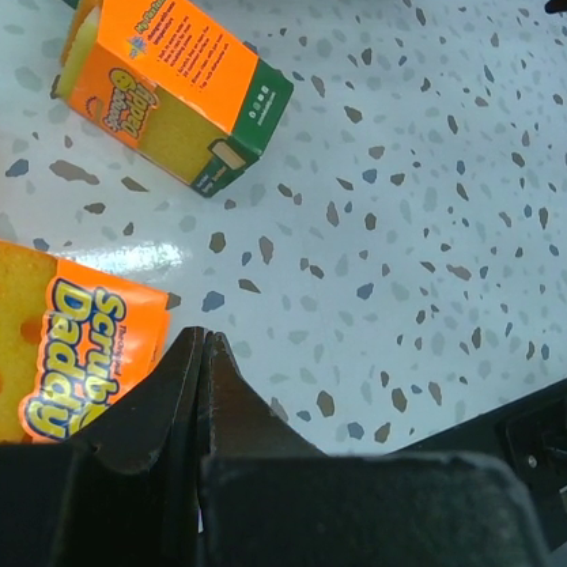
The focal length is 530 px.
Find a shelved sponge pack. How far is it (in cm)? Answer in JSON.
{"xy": [157, 74], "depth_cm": 29.4}
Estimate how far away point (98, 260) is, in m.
0.330
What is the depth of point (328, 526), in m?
0.031
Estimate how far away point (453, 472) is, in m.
0.033
